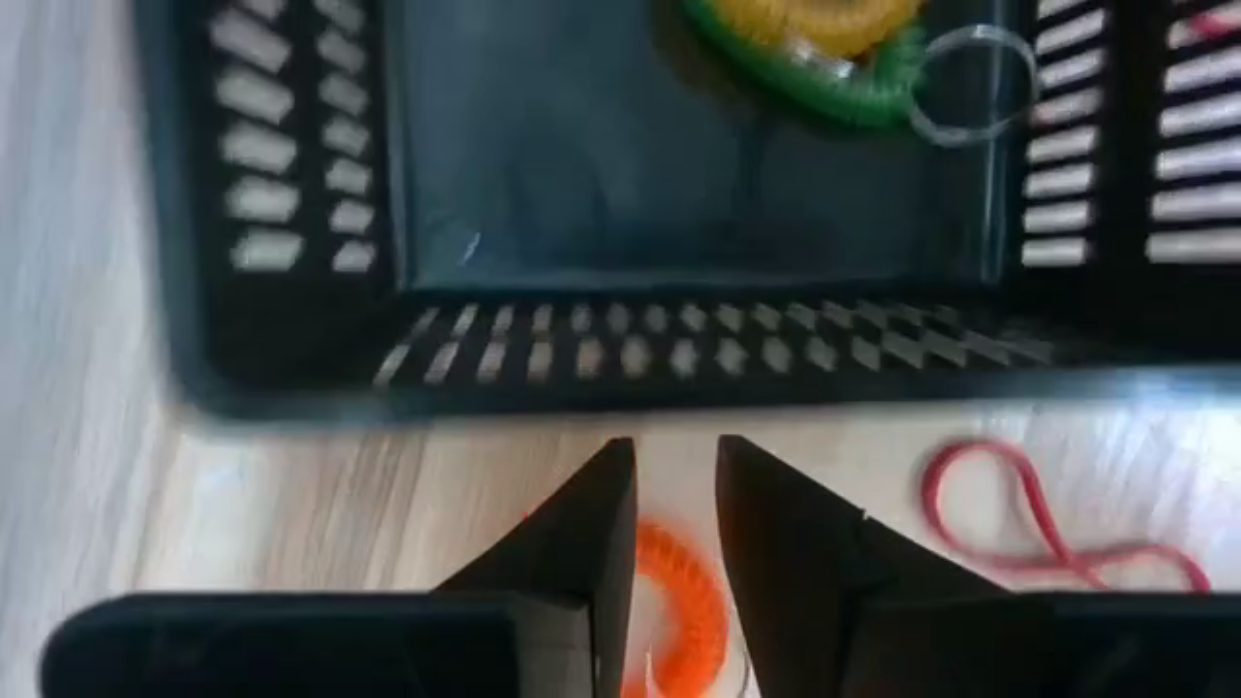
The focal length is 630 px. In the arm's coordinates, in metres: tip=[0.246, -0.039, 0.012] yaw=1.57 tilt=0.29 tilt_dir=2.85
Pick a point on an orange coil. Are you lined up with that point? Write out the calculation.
Orange coil: pixel (673, 565)
Going straight down, the gripper lands at: (661, 434)
Error right in the image ≈ 0.003 m
Error up in the image ≈ -0.029 m
Image right, in the arm's axes = (cos(yaw), sin(yaw)) = (cos(1.57), sin(1.57)) = (0.001, 1.000)
Image up, in the arm's axes = (-sin(yaw), cos(yaw)) = (-1.000, 0.001)
Move = error right × image right + error up × image up = 0.003 × (0.001, 1.000) + (-0.029) × (-1.000, 0.001) = (0.029, 0.003) m
Goal = tip + move = (0.246, -0.039) + (0.029, 0.003) = (0.275, -0.036) m
Length of the move = √(0.029² + 0.003²) = 0.029 m
Lined up (within 0.02 m)? 0.029 ≥ 0.02, so no
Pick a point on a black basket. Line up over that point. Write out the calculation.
Black basket: pixel (507, 216)
Going straight down, the gripper lands at: (661, 434)
Error right in the image ≈ -0.032 m
Error up in the image ≈ 0.046 m
Image right, in the arm's axes = (cos(yaw), sin(yaw)) = (cos(1.57), sin(1.57)) = (0.001, 1.000)
Image up, in the arm's axes = (-sin(yaw), cos(yaw)) = (-1.000, 0.001)
Move = error right × image right + error up × image up = -0.032 × (0.001, 1.000) + 0.046 × (-1.000, 0.001) = (-0.046, -0.032) m
Goal = tip + move = (0.246, -0.039) + (-0.046, -0.032) = (0.200, -0.071) m
Length of the move = √((-0.046)² + (-0.032)²) = 0.056 m
Lined up before moving (within 0.02 m)? 0.056 ≥ 0.02, so no
